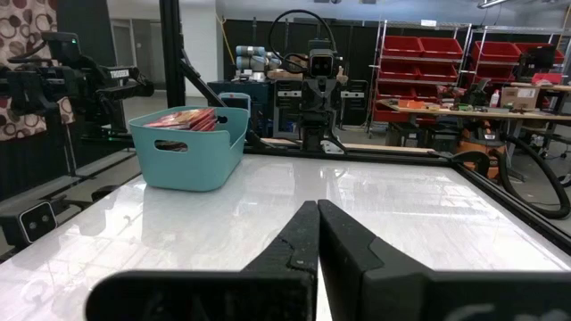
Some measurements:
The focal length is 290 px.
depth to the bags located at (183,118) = 0.57 m
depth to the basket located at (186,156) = 0.49 m
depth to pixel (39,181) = 2.30 m
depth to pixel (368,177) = 0.64 m
